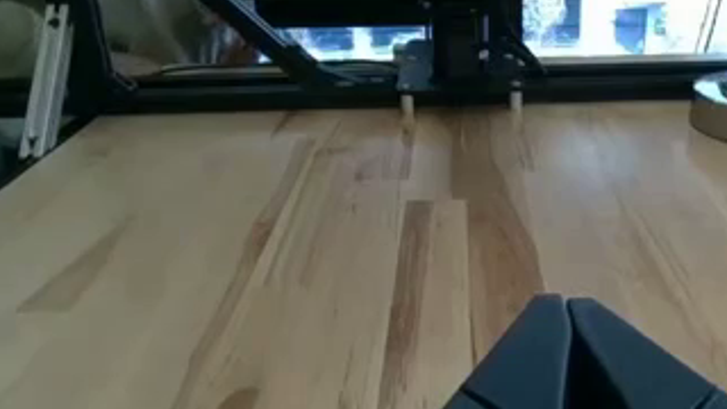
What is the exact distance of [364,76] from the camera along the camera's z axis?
75.7cm

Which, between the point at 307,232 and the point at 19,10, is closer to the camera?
the point at 307,232

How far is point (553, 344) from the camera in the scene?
3.31 inches

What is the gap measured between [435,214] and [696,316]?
0.644 feet

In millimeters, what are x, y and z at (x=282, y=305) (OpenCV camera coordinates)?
(-42, 57, 429)

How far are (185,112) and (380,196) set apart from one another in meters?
0.287

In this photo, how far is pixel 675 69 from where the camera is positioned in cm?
72.0

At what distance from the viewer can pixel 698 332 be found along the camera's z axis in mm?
359

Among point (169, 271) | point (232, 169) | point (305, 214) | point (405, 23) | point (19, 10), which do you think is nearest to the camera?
point (169, 271)

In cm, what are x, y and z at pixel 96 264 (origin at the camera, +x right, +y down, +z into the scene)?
(-16.0, 3.7, 49.2)

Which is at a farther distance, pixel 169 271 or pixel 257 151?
pixel 257 151

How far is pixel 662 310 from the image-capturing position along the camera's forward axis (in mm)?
381

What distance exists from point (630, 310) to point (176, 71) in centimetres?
56.5

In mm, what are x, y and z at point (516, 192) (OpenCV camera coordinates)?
(114, -9, 533)

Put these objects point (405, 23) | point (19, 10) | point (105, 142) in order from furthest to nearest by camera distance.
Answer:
point (405, 23) → point (19, 10) → point (105, 142)

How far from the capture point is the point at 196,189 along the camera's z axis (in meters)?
0.586

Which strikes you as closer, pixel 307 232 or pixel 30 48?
pixel 307 232

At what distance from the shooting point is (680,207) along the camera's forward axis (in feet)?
1.597

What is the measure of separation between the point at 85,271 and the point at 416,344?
0.224 metres

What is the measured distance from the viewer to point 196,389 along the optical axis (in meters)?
0.368

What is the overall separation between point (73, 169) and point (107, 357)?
0.286 metres

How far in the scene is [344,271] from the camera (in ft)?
1.496

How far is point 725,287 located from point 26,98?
675mm
